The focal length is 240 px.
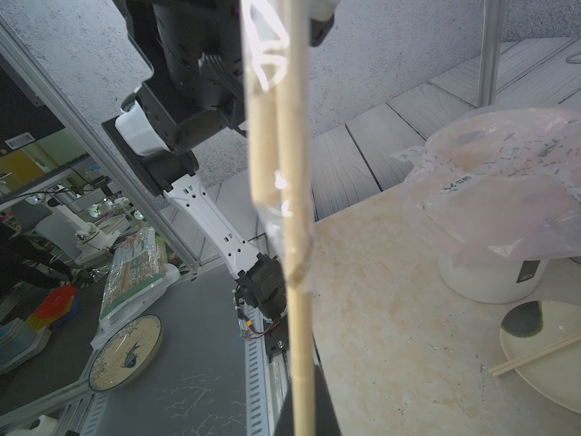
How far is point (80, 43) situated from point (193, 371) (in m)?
0.633

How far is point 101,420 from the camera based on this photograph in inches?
19.86

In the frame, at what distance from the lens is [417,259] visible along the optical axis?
0.504 m

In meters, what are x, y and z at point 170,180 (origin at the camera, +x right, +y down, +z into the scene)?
(-0.183, -0.052, 0.397)

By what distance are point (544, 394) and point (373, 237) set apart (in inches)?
15.04

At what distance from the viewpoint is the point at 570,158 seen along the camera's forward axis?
9.54 inches

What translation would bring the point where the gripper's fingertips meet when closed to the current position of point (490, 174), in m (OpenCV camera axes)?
(0.223, -0.102, 0.175)

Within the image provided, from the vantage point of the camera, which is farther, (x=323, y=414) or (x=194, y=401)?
(x=194, y=401)

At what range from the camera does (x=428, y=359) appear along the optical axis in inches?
14.21

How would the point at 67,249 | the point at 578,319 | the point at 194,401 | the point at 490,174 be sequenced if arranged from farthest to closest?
the point at 67,249 → the point at 194,401 → the point at 578,319 → the point at 490,174

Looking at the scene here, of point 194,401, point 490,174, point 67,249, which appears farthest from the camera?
point 67,249

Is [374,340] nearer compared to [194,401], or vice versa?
[374,340]

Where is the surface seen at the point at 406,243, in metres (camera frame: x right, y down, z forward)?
(0.271, 0.058, 0.547)

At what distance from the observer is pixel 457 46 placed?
62.6cm

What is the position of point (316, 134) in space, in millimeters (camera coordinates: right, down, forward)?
(76, -210, 682)

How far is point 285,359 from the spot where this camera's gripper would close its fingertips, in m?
0.409

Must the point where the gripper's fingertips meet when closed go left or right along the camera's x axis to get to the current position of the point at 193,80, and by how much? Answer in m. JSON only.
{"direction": "left", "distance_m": 0.081}

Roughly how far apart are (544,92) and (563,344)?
1.896ft

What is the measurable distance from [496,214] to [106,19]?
0.715 meters

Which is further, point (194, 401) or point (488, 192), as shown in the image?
point (194, 401)

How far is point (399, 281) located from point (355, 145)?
39.2 cm

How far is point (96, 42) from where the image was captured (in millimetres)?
518

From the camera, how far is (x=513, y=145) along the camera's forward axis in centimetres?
31.6

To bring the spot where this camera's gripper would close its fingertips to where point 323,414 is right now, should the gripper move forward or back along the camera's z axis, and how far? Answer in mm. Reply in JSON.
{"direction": "back", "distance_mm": 25}

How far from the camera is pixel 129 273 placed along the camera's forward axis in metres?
0.705

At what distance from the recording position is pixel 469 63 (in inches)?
25.55

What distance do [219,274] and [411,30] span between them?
2.517ft
